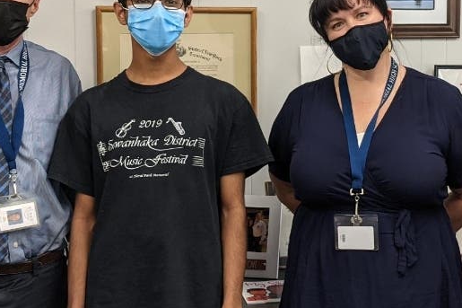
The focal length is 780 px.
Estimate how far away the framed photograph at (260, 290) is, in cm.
225.6
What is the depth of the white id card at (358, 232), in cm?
173.0
